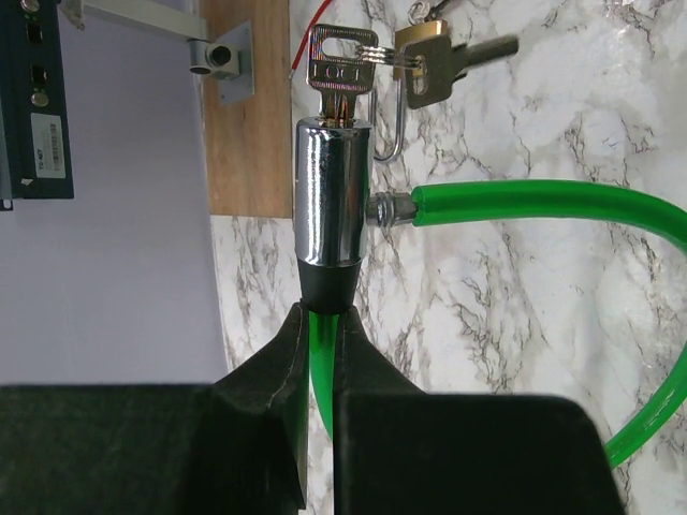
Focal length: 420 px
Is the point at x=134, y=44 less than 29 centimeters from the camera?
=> no
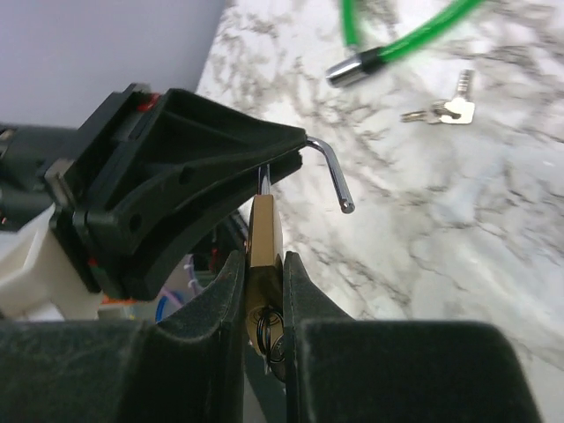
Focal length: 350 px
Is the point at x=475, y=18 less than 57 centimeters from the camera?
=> yes
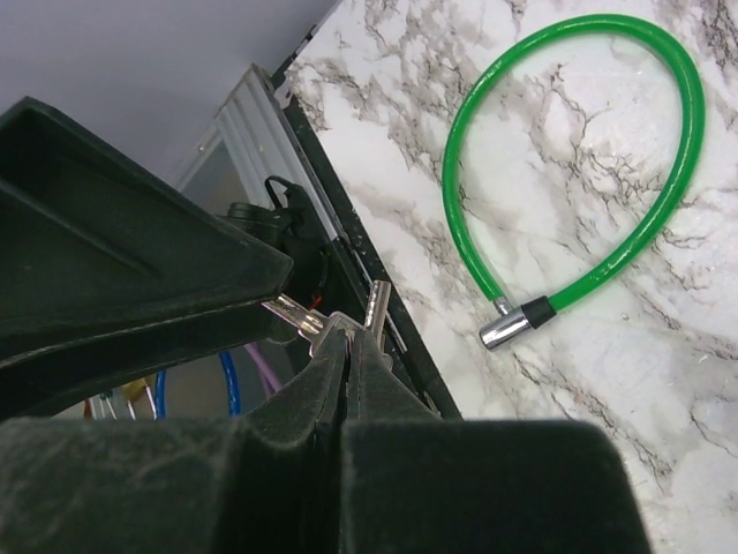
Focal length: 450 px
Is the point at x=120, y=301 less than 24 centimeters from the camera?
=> yes
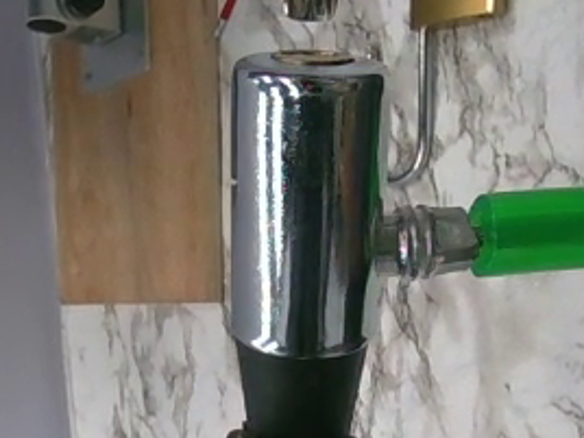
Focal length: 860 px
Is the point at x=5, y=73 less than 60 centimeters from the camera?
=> no
